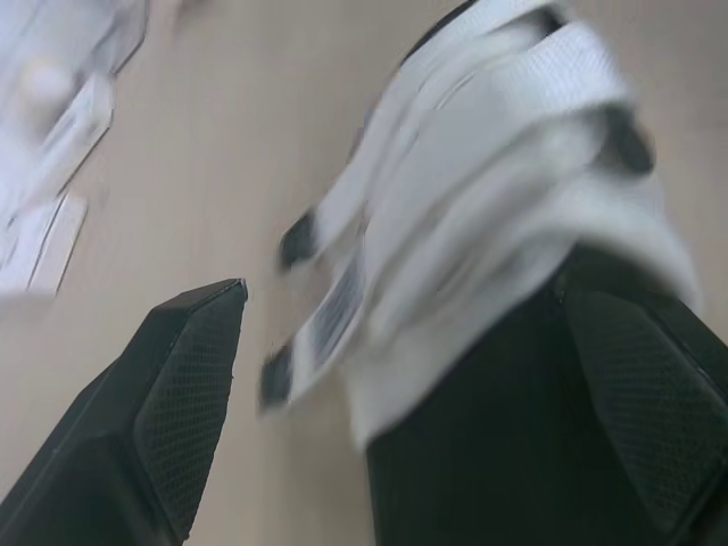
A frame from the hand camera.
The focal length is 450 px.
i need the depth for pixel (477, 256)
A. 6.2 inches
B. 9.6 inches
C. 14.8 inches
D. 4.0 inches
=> D
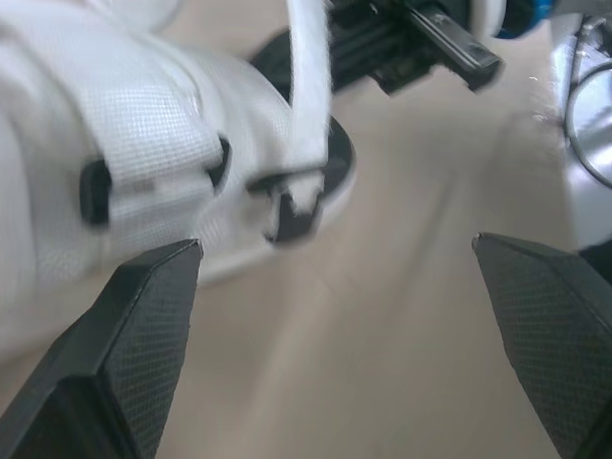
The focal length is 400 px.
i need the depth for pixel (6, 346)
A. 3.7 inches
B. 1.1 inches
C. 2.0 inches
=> A
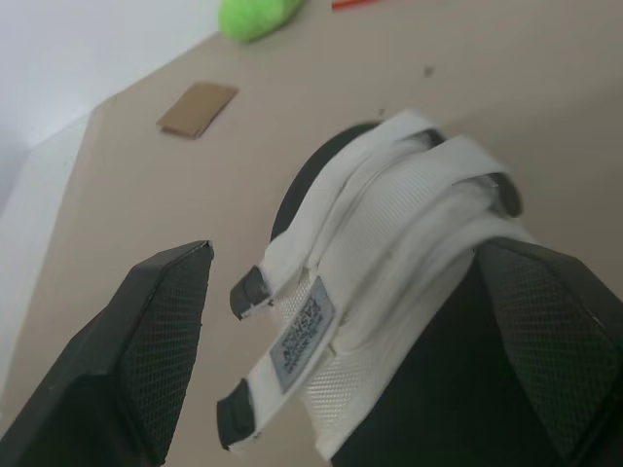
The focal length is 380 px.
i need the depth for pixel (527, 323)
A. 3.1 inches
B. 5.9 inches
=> A
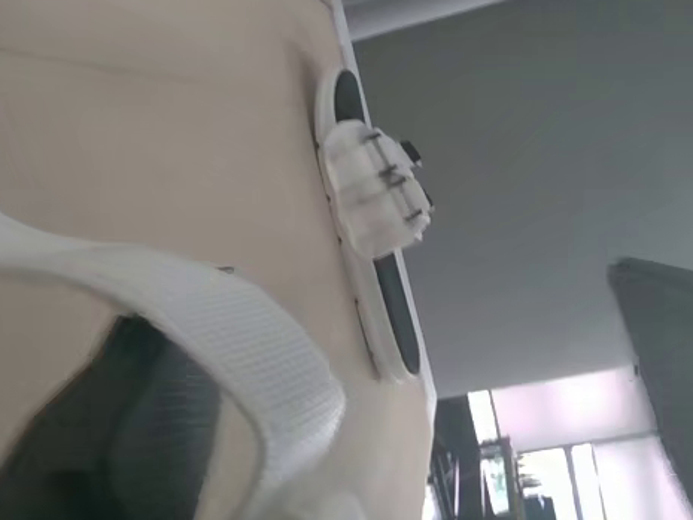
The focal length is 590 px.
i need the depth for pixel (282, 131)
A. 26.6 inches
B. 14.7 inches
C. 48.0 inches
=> B
